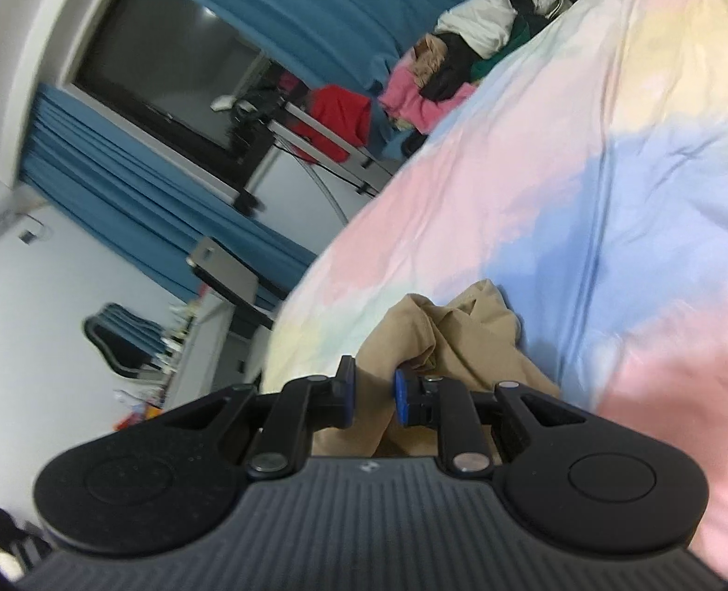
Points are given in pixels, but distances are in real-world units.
Measured point to point, the spot at pixel column 582, row 292 and the spot at pixel column 663, row 337 are 3.2 inches apart.
By my estimate, the spot at pixel column 384, row 170 is 51.8 inches from the camera.
From the camera's viewpoint, the farther of the spot at pixel column 582, row 292 and the spot at pixel column 370, row 245 is the spot at pixel column 370, row 245.
Of the spot at pixel column 663, row 337 and the spot at pixel column 483, row 228, the shallower in depth is the spot at pixel column 663, row 337.
Looking through the camera, the spot at pixel column 129, row 66 is about 49.5 inches away.
The camera is separated from the spot at pixel column 141, row 292 by 67.1 inches.
